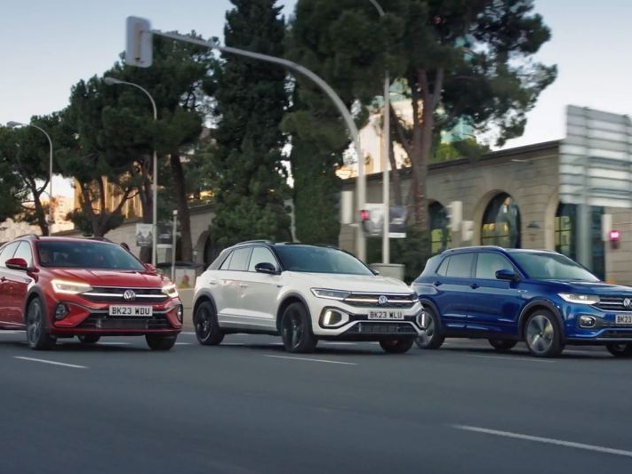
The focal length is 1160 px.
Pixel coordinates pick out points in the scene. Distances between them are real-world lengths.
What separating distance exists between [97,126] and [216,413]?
5084cm

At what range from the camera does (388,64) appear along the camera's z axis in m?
34.5

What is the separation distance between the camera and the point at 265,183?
163 ft

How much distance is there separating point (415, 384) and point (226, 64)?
136ft

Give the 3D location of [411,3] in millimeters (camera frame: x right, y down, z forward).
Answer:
(2912, -7157, 35542)

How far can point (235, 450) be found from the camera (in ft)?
22.3

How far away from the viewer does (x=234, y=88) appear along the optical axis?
50.7 m

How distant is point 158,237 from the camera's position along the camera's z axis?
46603 millimetres

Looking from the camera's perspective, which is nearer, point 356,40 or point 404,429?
point 404,429

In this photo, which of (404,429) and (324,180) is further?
(324,180)

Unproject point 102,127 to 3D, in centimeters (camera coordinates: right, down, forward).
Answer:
(-1059, -543, 5759)

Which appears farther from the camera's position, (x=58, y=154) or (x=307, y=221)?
(x=58, y=154)

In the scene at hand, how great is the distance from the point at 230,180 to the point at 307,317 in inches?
1391

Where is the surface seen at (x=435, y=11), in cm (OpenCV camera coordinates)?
(392, -744, 3823)

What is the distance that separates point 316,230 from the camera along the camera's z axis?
47.3 metres

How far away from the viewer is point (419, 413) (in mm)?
8792

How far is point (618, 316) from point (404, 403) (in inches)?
302

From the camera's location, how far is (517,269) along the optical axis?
17370mm

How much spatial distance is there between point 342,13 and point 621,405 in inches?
1060

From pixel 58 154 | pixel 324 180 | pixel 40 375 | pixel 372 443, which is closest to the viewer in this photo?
pixel 372 443

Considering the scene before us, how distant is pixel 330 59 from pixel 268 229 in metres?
14.1

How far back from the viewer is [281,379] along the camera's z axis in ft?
37.9

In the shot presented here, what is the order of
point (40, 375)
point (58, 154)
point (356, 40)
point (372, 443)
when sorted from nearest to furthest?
point (372, 443), point (40, 375), point (356, 40), point (58, 154)
